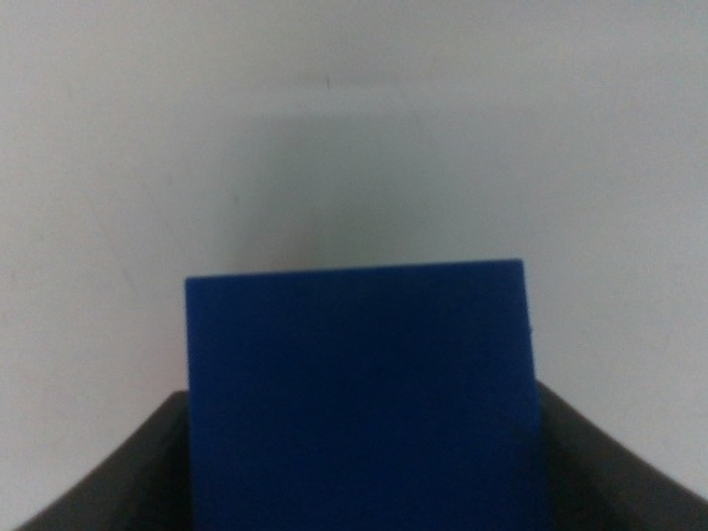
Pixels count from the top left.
Relative to the camera, the blue cube at (362, 390) sits at a depth of 98 millimetres.
Relative to the camera, point (536, 477) sits at a depth of 100 millimetres.
Relative to the camera, point (70, 148) sits at a depth of 278 millimetres.
Relative to the camera, point (264, 105) sits at a depth of 293 millimetres.
Relative to the camera, point (320, 276) sits at a depth of 100 millimetres.
Relative to the camera, point (567, 341) sits at a depth of 302 millimetres.
From the lens, point (502, 441) is about 99 millimetres away.
